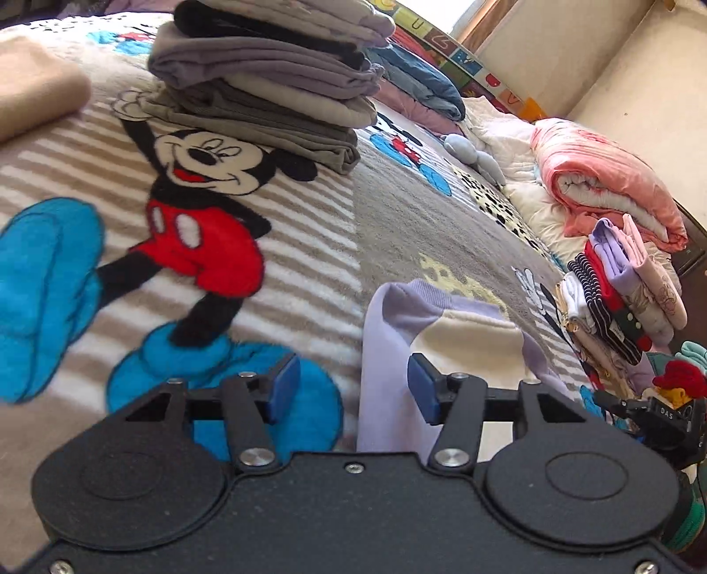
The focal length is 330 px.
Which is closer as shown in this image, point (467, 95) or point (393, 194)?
point (393, 194)

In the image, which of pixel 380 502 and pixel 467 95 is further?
pixel 467 95

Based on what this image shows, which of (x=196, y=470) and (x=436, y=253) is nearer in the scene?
(x=196, y=470)

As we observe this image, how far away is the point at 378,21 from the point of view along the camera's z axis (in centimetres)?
29.2

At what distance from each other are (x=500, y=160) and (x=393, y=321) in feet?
3.801

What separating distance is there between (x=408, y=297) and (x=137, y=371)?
0.181 meters

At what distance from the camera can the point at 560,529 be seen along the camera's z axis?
3.5 cm

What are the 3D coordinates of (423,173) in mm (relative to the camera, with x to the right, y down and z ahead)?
(126, -203, 570)

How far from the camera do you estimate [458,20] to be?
1.237 m

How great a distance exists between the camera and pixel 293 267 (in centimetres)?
21.7

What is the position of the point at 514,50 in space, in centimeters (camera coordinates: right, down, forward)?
(83.7, -123.1, 125.1)

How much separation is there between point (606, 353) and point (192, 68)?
0.749m

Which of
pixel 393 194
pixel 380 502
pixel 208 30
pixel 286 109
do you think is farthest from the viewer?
pixel 393 194

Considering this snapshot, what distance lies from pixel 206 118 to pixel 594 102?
2088 millimetres

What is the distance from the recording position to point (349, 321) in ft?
0.701

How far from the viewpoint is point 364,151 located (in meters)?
0.469

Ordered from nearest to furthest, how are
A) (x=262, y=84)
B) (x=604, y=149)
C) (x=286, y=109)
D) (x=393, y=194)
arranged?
1. (x=262, y=84)
2. (x=286, y=109)
3. (x=393, y=194)
4. (x=604, y=149)

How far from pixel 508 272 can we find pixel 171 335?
473 mm

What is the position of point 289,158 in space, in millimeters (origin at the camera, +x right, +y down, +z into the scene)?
(-67, -129, 316)

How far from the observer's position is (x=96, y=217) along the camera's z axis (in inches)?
5.88

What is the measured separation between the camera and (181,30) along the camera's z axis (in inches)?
8.19

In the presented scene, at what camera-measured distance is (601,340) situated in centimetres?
47.8

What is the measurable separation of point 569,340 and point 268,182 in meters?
0.509
